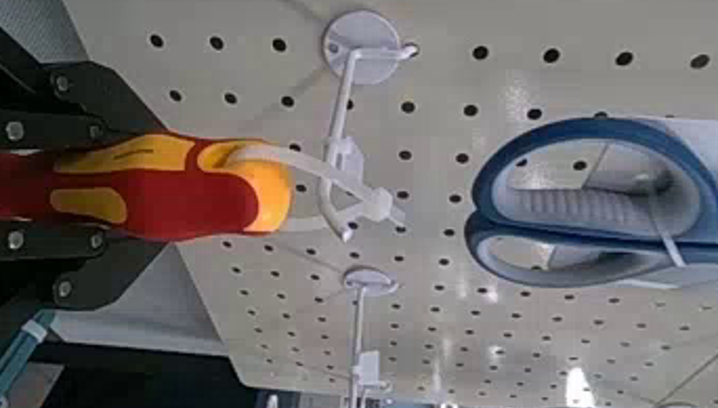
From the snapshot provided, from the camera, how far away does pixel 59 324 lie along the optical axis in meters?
0.526

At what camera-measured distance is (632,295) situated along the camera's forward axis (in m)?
0.296

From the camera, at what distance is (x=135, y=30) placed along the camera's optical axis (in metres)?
0.201

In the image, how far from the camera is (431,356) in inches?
15.28

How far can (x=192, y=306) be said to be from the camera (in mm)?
451

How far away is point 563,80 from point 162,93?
18.8 centimetres

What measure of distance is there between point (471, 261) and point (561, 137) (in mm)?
189

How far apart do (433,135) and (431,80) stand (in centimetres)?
3.0

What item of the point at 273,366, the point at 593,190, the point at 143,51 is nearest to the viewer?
the point at 593,190

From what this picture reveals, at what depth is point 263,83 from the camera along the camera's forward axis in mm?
212

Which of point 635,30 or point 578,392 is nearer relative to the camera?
point 635,30

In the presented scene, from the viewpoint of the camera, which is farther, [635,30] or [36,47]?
[36,47]

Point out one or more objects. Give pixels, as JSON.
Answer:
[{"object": "hook", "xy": [330, 196]}]

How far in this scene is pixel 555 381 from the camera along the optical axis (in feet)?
1.305

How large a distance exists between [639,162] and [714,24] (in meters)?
0.097

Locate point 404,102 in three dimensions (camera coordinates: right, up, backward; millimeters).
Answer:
(21, 47, -210)

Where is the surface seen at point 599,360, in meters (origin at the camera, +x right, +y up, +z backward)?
(0.191, -0.124, -0.363)

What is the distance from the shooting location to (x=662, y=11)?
6.64 inches
